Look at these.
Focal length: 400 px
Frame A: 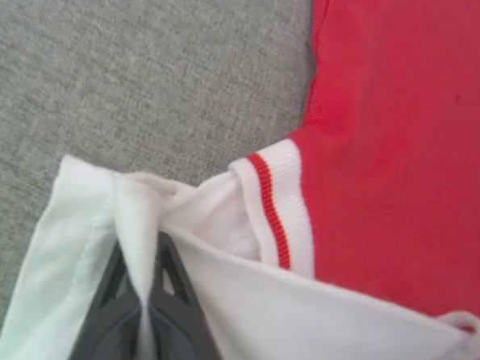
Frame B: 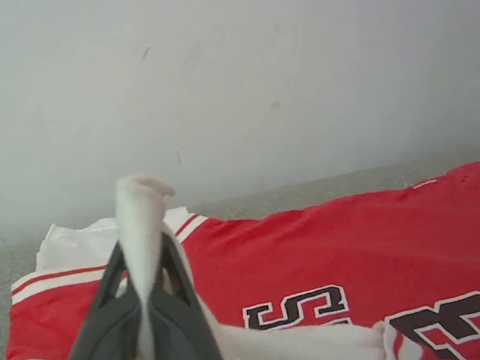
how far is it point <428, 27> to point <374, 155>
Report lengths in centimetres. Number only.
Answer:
17.4
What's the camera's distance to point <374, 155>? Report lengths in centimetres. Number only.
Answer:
61.2
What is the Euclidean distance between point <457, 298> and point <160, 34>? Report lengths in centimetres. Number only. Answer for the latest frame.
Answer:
33.6
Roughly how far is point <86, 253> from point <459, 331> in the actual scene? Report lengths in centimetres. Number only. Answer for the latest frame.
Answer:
25.9
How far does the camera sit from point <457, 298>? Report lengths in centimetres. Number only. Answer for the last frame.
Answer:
27.1
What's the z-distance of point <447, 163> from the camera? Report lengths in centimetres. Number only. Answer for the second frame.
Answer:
46.8
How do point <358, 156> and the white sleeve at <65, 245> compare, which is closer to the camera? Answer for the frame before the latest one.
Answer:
white sleeve at <65, 245>
